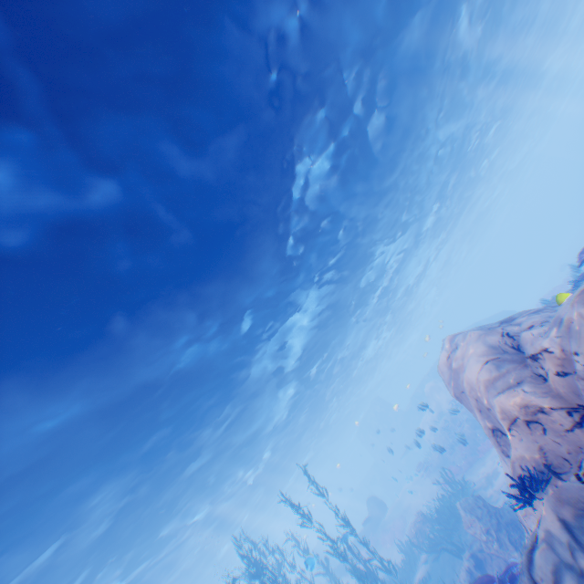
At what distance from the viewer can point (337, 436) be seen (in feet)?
169

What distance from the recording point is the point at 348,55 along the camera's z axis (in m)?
9.81

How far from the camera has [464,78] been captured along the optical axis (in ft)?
55.8

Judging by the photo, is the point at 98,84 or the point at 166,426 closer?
the point at 98,84

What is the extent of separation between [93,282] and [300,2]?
9.12 meters

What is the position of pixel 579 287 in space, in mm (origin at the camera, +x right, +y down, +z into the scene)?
(4406, -63, 4469)

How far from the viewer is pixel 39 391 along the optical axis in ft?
25.8

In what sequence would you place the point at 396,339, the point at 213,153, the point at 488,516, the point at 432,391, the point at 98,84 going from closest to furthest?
the point at 98,84 < the point at 213,153 < the point at 488,516 < the point at 432,391 < the point at 396,339

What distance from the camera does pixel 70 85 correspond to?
212 inches

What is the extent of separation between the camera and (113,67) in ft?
18.6

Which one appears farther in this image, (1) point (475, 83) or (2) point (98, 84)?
(1) point (475, 83)

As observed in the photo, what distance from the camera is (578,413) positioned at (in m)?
4.61

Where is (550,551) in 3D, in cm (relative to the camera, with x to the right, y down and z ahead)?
(258, 259, 291)

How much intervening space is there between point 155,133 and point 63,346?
594 cm

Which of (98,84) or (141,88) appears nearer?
(98,84)

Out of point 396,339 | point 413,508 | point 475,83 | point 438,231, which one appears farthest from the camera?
point 396,339

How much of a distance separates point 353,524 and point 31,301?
190 feet

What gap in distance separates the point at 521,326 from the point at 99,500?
1629 cm

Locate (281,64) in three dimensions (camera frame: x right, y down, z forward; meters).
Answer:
(-0.30, -6.41, 8.22)

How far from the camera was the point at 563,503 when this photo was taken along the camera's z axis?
2967 mm

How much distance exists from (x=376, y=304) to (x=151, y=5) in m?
25.2

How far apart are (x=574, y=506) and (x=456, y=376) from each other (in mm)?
5236

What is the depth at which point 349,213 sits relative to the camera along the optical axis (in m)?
15.2
